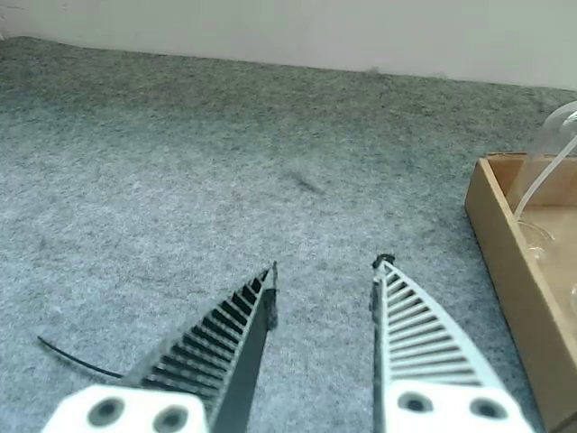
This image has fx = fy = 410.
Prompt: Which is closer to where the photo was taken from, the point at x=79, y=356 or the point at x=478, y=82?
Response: the point at x=79, y=356

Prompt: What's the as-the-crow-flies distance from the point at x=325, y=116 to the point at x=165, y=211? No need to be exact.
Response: approximately 17 cm

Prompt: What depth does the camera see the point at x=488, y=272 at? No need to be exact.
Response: approximately 24 cm

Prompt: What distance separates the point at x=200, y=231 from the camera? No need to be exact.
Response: approximately 27 cm

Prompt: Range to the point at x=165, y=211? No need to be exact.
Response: approximately 29 cm

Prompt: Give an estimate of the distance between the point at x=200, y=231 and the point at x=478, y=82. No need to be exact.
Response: approximately 31 cm

